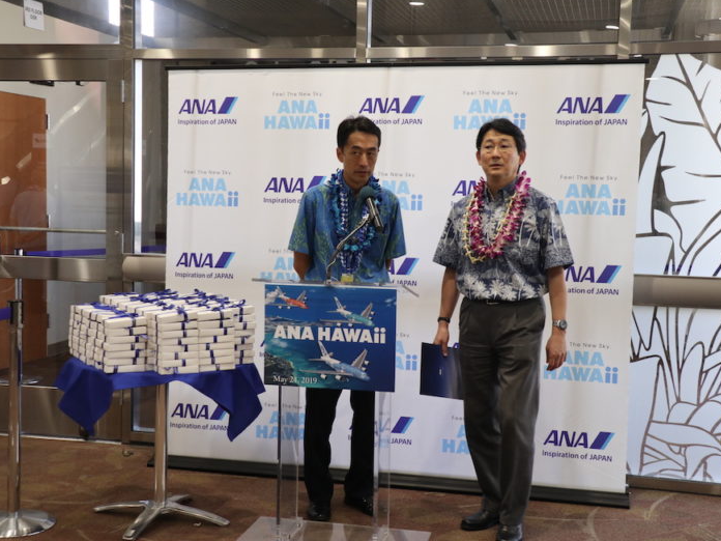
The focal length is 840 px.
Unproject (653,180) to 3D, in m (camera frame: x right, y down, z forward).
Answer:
(1.51, -0.46, 4.36)

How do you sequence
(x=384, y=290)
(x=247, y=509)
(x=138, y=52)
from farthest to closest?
1. (x=138, y=52)
2. (x=247, y=509)
3. (x=384, y=290)

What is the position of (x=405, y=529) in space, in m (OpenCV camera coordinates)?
(0.20, 1.16, 3.77)

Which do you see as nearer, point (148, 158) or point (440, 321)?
point (440, 321)

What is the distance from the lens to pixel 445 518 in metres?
3.92

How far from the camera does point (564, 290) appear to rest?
11.7 ft

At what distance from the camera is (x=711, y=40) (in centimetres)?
423

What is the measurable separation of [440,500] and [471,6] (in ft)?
8.47

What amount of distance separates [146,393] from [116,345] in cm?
180

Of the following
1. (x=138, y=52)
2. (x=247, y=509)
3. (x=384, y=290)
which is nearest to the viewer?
(x=384, y=290)

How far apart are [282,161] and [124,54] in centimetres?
121

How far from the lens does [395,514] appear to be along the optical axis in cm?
395

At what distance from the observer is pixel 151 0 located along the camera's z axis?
4855mm

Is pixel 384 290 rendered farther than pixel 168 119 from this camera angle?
No

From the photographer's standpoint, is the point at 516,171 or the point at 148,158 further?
the point at 148,158

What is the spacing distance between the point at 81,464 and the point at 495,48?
10.4 ft

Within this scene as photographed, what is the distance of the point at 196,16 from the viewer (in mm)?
4812

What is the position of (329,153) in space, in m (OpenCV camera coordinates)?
(-0.16, -0.61, 4.40)

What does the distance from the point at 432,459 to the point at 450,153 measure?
158cm

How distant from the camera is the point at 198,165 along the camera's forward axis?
4.52 meters

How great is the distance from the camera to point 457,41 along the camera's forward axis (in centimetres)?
447

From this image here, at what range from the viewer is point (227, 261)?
4512 millimetres

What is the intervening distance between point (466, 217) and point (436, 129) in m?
0.80
